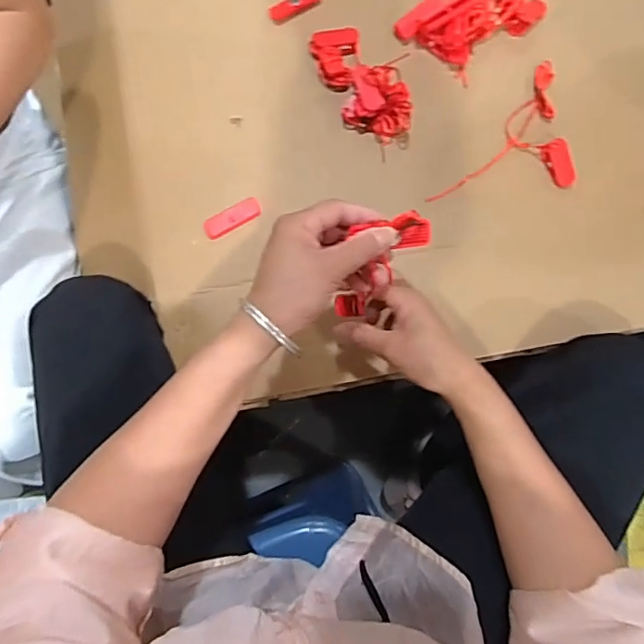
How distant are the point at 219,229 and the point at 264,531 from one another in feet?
1.106

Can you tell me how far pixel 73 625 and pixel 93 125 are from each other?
524 mm

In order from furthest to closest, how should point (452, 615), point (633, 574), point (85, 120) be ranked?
point (85, 120)
point (452, 615)
point (633, 574)

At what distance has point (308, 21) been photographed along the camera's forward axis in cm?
59.5

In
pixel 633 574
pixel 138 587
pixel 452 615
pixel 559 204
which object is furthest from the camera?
pixel 559 204

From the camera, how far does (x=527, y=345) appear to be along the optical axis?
55.6 cm

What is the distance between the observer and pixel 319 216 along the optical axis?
376 mm

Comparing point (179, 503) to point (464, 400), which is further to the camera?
point (464, 400)

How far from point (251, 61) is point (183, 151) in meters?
0.125

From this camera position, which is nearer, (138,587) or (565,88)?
(138,587)

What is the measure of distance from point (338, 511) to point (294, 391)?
21.6 cm

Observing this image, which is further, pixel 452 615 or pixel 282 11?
pixel 282 11

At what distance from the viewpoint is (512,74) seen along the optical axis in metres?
0.587

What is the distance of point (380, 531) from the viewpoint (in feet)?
1.759

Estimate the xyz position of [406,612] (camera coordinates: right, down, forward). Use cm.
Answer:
(7.3, 25.2, 47.1)

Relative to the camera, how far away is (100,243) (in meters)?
0.604

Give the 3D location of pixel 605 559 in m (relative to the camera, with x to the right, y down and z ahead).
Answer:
(0.209, 0.175, 0.400)

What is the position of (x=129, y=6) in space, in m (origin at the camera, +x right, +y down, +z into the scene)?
(-0.216, -0.353, 0.606)

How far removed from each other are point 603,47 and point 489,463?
18.68 inches

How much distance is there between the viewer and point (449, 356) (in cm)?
43.3

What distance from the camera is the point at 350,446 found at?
3.151 feet

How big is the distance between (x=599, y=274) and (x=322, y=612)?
16.54 inches

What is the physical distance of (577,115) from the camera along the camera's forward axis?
1.873 feet
